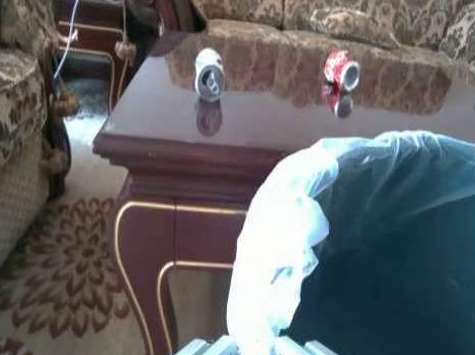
spatial distance the trash bin at pixel (x=427, y=289) to the red-and-white can at pixel (x=340, y=68):
67cm
approx. length of the red-and-white can at pixel (x=340, y=68):
10cm
farther object (the trash bin | the red-and-white can at pixel (x=340, y=68)):
the red-and-white can
